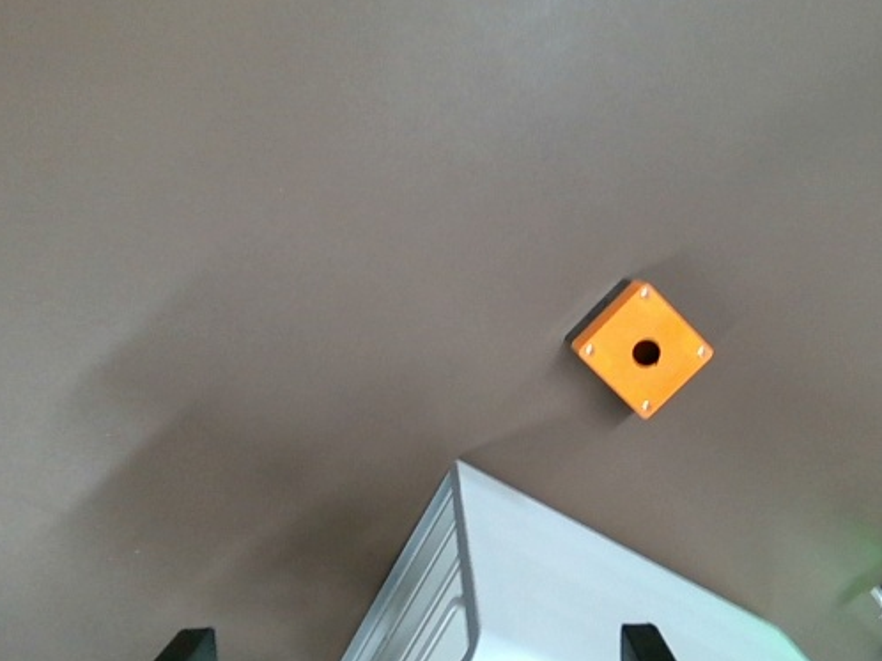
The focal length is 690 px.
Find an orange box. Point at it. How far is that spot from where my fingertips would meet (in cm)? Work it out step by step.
Where the fingertips would meet: at (419, 637), depth ~ 16.4 cm
Orange box: at (634, 341), depth ~ 51.3 cm
Ahead = object depth - fingertip depth = 51.3 - 16.4 = 34.9 cm
Right of the fingertips ~ 13.8 cm
Down from the fingertips ~ -9.4 cm
Straight-line distance = sqrt(ahead**2 + right**2 + down**2) = sqrt(34.9**2 + 13.8**2 + (-9.4)**2) = 38.7 cm
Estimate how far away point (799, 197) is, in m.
0.551
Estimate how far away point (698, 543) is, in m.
0.625
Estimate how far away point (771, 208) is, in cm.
55.2
